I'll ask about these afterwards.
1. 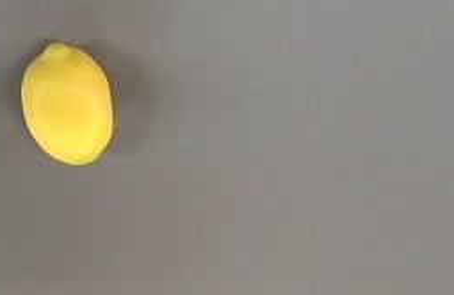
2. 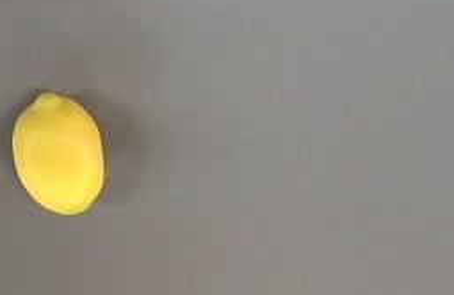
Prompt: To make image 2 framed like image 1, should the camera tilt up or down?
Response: down

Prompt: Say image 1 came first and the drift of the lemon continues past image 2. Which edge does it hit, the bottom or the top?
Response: the bottom

